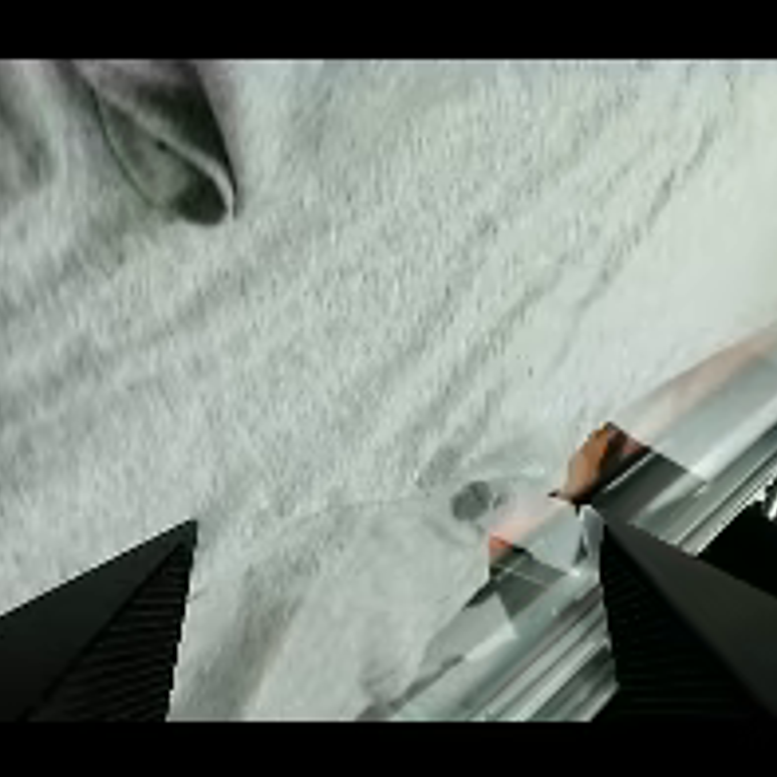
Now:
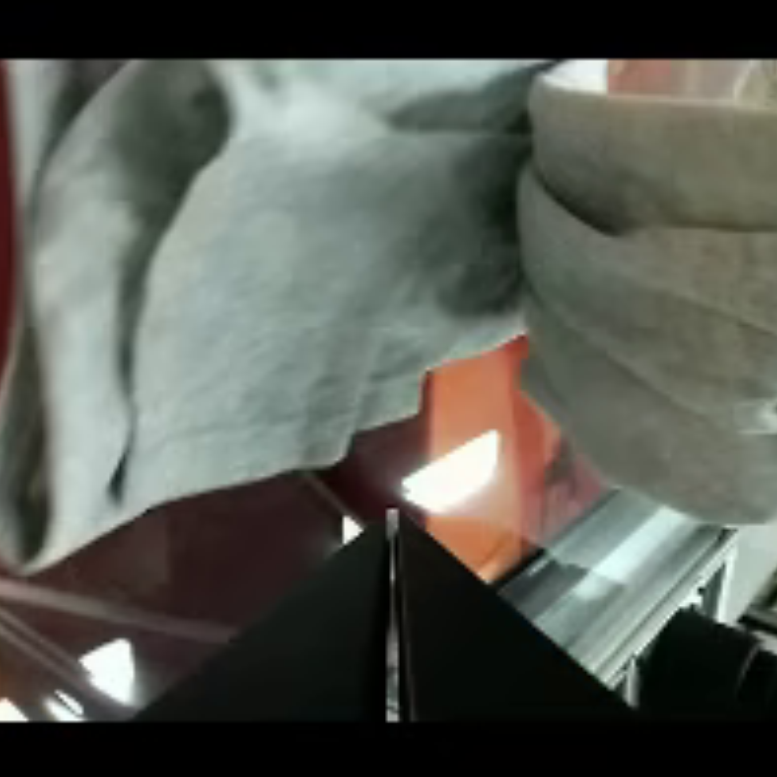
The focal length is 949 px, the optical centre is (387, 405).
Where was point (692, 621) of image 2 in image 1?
[755, 522]
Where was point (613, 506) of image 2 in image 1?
[705, 423]
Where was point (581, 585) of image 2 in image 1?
[661, 497]
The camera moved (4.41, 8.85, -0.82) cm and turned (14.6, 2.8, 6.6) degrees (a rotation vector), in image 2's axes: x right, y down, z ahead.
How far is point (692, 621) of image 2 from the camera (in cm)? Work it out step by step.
Same point in image 1: (755, 522)
Lens distortion: small
With the camera's turn undone = (755, 522) rotated by (-14.6, -2.8, -6.6) degrees = (749, 732)
Shift in y = 732 − 621 = 111 px
Pixels from centre = 732 − 405 = 327 px
Depth = (focal length × move down − pixels from centre × move ahead) ÷ shift = (949 × 8.85 − 327 × (-0.82)) ÷ 111 = (8398.65 − (-268.14)) ÷ 111 = 8666.79 ÷ 111 = 78.1 cm
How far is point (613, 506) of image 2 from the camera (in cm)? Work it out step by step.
Same point in image 1: (705, 423)
Lens distortion: small
With the camera's turn undone = (705, 423) rotated by (-14.6, -2.8, -6.6) degrees = (678, 633)
Shift in y = 633 − 506 = 127 px
Pixels from centre = 633 − 405 = 228 px
Depth = (focal length × move down − pixels from centre × move ahead) ÷ shift = (949 × 8.85 − 228 × (-0.82)) ÷ 127 = (8398.65 − (-186.96)) ÷ 127 = 8585.61 ÷ 127 = 67.6 cm
